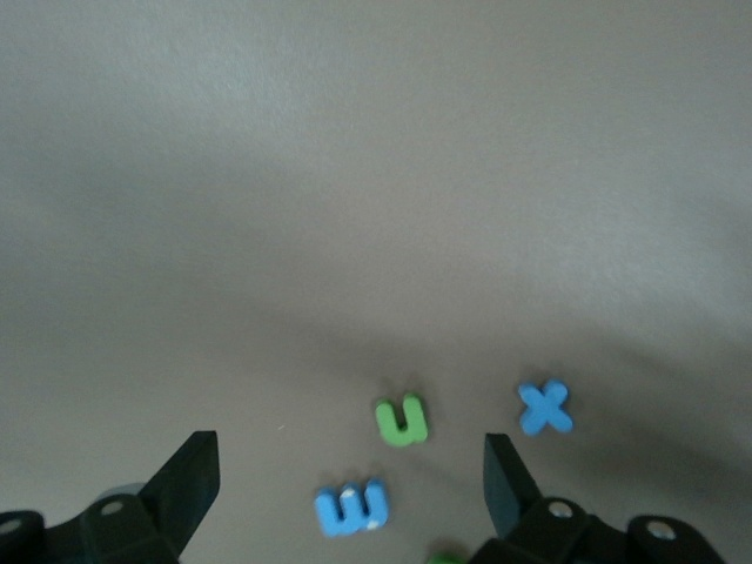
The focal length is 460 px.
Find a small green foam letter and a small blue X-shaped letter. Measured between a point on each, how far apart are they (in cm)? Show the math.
Small green foam letter: at (395, 435), depth ~ 23.0 cm
Small blue X-shaped letter: at (544, 410), depth ~ 22.2 cm
Gap across the image ~ 7.4 cm
Depth gap = 23.0 - 22.2 = 0.8 cm
Total distance = sqrt(gap across the image**2 + depth gap**2) = sqrt(7.4**2 + 0.8**2) = 7.4 cm
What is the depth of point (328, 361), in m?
0.235
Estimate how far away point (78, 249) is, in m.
0.238
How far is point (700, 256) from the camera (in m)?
0.212
